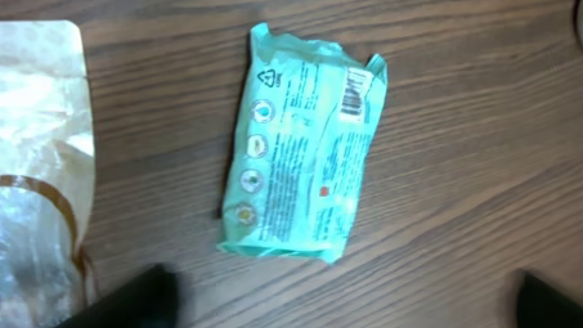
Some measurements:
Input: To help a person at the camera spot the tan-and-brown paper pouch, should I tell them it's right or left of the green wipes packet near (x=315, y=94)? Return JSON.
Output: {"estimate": "left"}
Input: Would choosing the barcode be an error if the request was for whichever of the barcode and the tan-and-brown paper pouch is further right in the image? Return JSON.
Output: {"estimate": "no"}
